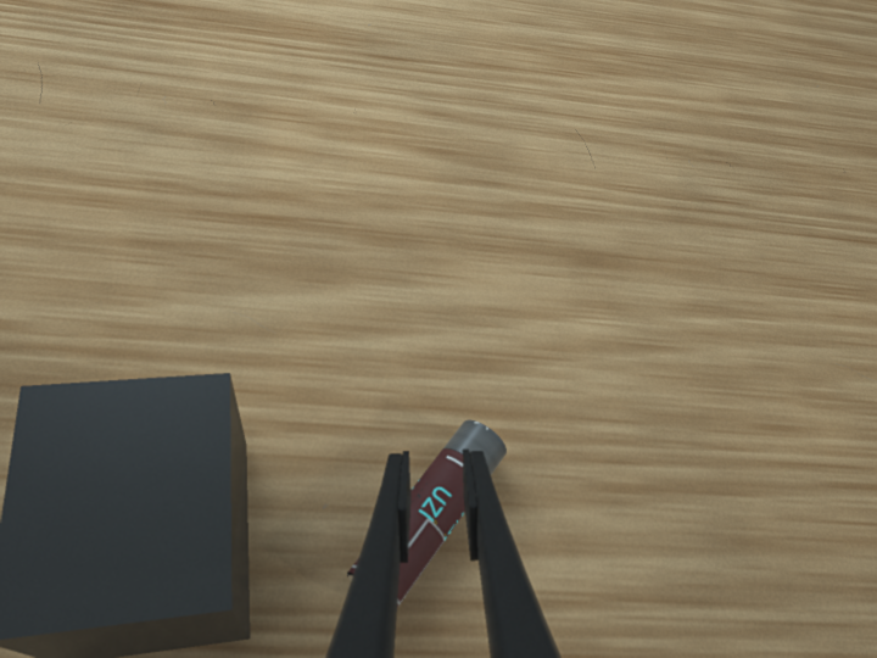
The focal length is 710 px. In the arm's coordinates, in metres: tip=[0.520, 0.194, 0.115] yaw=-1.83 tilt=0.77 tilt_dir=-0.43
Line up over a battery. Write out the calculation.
Battery: at (442, 498)
Spot straight below the gripper: (425, 497)
Gap right in the picture ≈ 0.004 m
Gap up in the picture ≈ 0.000 m
Picture right, in the arm's axes = (cos(yaw), sin(yaw)) = (cos(-1.83), sin(-1.83)) = (-0.256, -0.967)
Picture up, in the arm's axes = (-sin(yaw), cos(yaw)) = (0.967, -0.256)
Move = gap right × picture right + gap up × picture up = 0.004 × (-0.256, -0.967) + 0.000 × (0.967, -0.256) = (-0.001, -0.004) m
Target = tip + move = (0.520, 0.194) + (-0.001, -0.004) = (0.519, 0.190) m
Distance to move = √((-0.001)² + (-0.004)²) = 0.004 m
Lined up before moving (within 0.02 m)? 0.004 < 0.02, so yes
